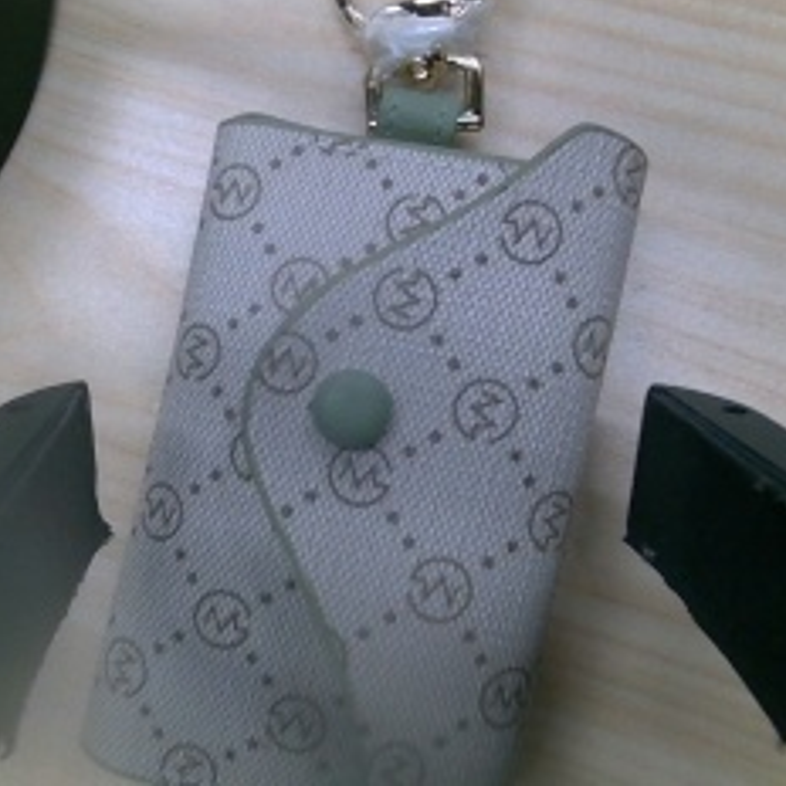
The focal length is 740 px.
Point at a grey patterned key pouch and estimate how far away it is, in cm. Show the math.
Pixel: (337, 587)
Edges: (164, 407), (570, 499)
Span in pixels = sqrt((570 - 164)**2 + (499 - 407)**2) = 416 px
Actual span ~ 5.9 cm
Depth = focal length * actual span / span in pixels = 740 * 5.9 / 416 = 10.5 cm
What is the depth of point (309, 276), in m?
0.104
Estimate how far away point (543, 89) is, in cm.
12.2
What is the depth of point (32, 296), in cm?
13.4
